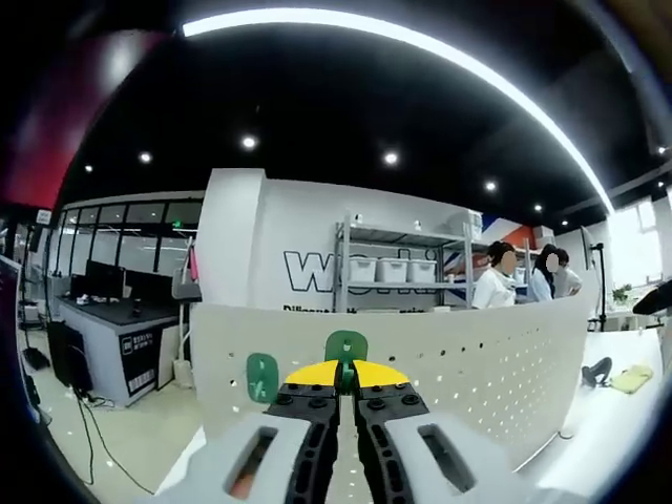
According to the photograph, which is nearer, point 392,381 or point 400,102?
point 392,381

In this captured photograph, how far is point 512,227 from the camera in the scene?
11.291 ft

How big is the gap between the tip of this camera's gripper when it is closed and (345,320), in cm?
4.1

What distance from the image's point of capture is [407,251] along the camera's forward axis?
9.403 feet

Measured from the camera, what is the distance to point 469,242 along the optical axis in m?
2.30

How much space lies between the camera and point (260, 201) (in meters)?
2.48

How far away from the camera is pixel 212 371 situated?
13.9 centimetres

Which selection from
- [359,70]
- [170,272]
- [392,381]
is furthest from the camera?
[170,272]

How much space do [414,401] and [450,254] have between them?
10.763 feet

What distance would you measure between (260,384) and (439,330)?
15.7 cm

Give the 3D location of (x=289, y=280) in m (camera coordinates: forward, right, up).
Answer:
(2.521, -0.610, -0.275)

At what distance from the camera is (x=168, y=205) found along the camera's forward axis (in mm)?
2772

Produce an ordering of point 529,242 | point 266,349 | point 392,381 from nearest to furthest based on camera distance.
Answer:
point 392,381
point 266,349
point 529,242

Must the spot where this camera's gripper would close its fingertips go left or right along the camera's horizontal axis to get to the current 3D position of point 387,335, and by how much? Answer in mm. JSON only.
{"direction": "right", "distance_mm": 40}

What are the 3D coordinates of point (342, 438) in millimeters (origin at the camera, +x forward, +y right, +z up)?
(146, 1, -159)

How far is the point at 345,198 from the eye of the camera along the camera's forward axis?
2834mm

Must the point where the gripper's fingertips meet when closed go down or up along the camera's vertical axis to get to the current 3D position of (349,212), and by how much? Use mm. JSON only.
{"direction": "up", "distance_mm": 485}

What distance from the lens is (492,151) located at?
2259 mm

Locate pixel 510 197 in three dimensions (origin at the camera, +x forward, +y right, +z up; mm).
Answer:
(3106, 3114, 1092)

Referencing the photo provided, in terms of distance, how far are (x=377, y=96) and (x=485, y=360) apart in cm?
243.4

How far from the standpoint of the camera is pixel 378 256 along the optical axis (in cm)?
276.7

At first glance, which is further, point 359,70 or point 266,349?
point 359,70

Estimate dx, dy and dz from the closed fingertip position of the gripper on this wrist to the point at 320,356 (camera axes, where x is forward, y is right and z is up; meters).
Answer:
(0.032, -0.013, -0.025)

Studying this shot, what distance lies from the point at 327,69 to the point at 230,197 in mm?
1742

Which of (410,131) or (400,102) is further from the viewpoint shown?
(410,131)

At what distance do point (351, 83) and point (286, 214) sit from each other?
171.2 centimetres

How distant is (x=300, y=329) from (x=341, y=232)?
2.44 metres
